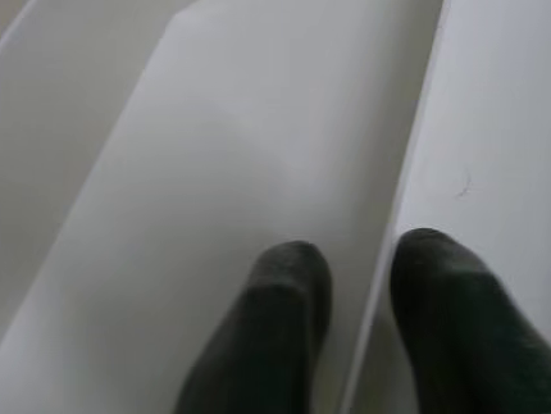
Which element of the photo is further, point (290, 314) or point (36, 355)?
point (36, 355)

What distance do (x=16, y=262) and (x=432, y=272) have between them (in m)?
0.100

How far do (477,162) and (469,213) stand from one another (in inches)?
0.55

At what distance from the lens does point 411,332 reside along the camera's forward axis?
0.077 meters

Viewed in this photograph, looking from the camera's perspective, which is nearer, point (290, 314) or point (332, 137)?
point (290, 314)

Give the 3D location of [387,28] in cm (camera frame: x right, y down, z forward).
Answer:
(3.2, -5.1, 14.7)

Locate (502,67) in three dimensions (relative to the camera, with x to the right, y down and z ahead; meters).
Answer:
(0.058, -0.036, 0.130)

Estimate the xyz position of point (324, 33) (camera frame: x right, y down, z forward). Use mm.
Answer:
(15, -50, 152)

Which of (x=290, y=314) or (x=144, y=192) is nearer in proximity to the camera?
(x=290, y=314)

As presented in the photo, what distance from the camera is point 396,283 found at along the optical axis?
86 millimetres

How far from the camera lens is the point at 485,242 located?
11.1cm

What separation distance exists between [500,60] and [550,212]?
0.045 metres

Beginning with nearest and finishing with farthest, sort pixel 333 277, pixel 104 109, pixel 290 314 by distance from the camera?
pixel 290 314, pixel 333 277, pixel 104 109

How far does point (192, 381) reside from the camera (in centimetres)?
6.5

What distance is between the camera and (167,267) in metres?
0.127

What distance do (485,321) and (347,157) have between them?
71 mm

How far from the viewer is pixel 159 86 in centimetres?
15.5

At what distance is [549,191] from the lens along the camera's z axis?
0.367ft

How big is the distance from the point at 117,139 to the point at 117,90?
0.046 feet

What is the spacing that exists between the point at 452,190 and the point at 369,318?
1.67 inches

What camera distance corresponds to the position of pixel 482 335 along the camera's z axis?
0.063 meters

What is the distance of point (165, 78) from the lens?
156mm

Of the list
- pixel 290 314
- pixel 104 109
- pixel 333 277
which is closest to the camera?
pixel 290 314
